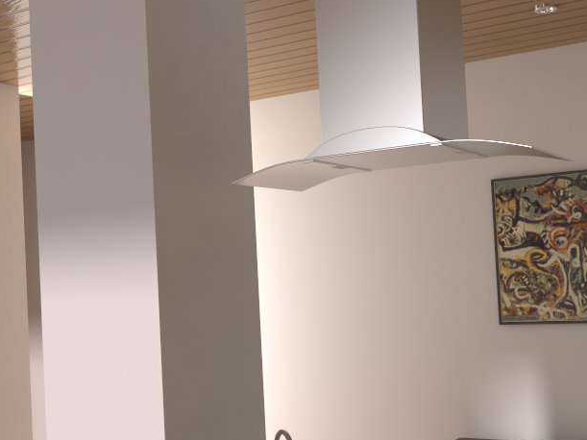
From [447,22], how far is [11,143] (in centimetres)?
354

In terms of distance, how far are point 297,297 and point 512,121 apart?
172cm

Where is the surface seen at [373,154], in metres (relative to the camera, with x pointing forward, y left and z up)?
(1.83, -0.17, 0.14)

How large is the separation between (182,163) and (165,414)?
0.61 metres

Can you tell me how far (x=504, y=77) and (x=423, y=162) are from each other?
111 inches

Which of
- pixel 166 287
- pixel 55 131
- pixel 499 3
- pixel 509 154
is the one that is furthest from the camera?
pixel 499 3

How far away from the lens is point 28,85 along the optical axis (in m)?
4.93

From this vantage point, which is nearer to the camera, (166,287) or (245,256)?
(166,287)

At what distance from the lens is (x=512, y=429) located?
14.9 ft

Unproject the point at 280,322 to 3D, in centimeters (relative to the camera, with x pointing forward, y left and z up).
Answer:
(540, 8, -65)

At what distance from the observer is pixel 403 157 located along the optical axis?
1.89 m

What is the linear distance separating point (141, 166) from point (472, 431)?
320 cm

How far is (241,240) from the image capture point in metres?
2.33

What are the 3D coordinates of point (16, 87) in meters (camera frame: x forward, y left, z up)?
(4.95, 1.54, 0.74)

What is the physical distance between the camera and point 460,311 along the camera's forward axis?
472cm

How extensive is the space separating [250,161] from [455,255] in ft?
8.55

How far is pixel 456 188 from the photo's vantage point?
4760mm

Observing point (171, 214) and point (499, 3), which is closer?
point (171, 214)

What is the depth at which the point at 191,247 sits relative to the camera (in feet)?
7.06

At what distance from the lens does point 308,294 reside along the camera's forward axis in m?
5.29

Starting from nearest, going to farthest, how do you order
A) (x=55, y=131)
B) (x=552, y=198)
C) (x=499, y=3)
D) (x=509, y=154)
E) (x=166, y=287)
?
1. (x=509, y=154)
2. (x=166, y=287)
3. (x=55, y=131)
4. (x=499, y=3)
5. (x=552, y=198)

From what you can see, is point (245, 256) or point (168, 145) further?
point (245, 256)

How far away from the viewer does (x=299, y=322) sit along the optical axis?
5.32m
